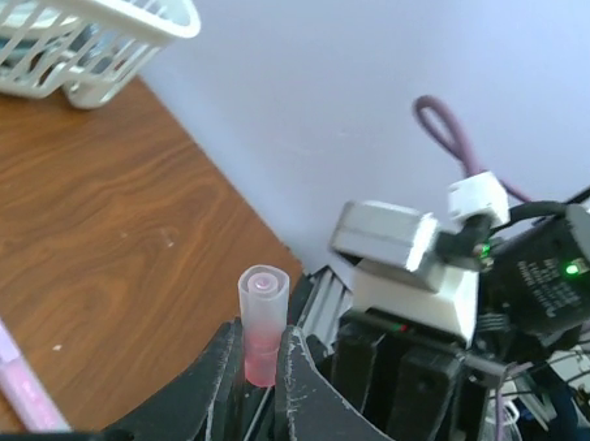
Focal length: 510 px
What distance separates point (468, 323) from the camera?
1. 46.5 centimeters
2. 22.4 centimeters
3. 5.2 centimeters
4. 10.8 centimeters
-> 2
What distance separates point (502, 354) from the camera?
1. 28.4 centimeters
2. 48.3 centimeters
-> 1
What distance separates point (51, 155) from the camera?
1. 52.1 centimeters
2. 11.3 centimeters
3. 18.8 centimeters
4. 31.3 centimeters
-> 1
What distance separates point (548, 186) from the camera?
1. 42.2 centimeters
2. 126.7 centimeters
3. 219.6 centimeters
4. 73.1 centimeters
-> 4
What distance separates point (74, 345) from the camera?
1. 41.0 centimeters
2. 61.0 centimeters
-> 1
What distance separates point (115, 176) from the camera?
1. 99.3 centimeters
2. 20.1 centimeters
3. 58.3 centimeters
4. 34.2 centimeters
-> 3
